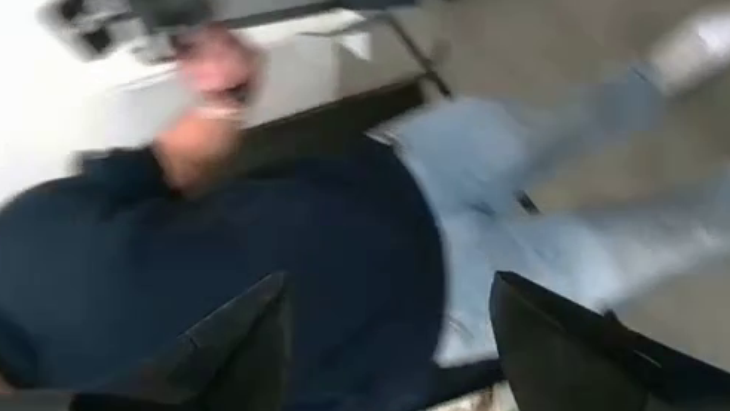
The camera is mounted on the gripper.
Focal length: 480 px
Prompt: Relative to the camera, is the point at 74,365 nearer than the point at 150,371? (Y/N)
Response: N.

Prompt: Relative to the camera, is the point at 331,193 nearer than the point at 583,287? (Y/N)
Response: Y.

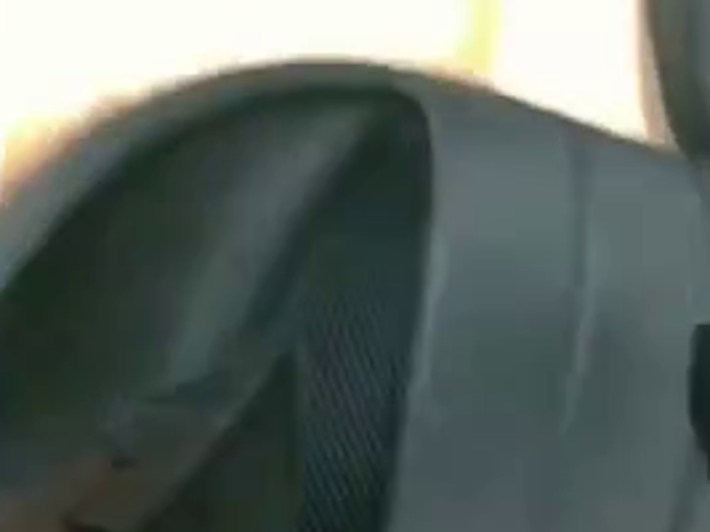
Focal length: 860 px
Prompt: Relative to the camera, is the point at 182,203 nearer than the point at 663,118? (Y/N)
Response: Y.

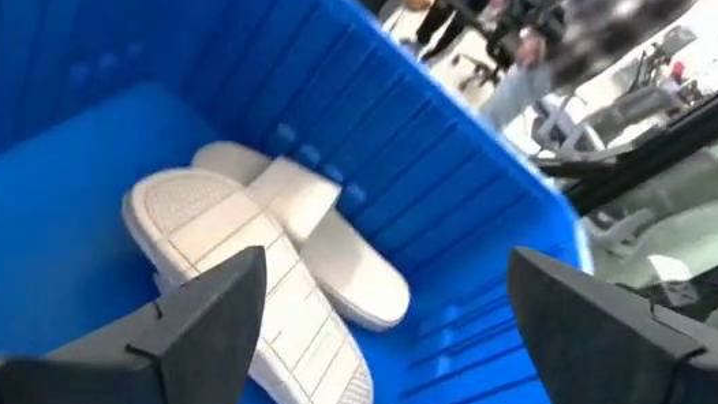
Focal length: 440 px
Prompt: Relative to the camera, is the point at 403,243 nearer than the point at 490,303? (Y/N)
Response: N.

